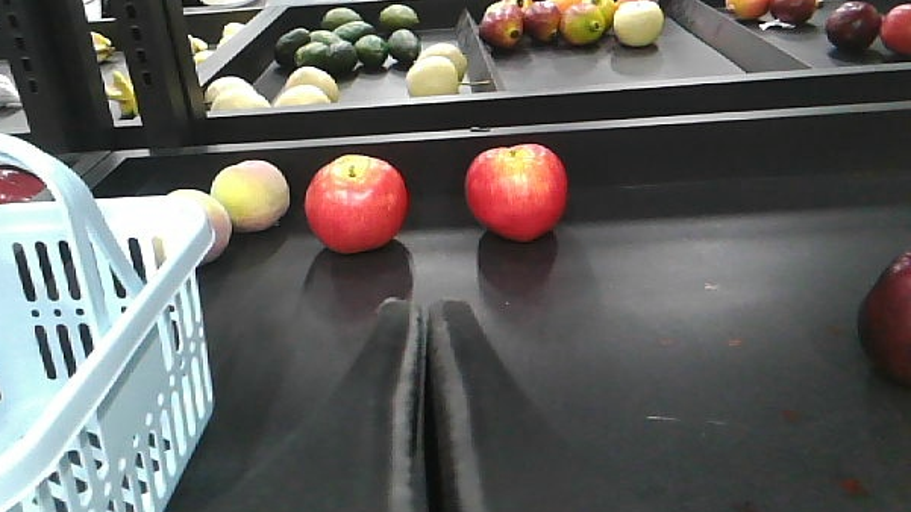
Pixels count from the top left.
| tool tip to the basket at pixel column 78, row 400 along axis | 6.5 inches |
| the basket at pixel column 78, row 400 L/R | left |
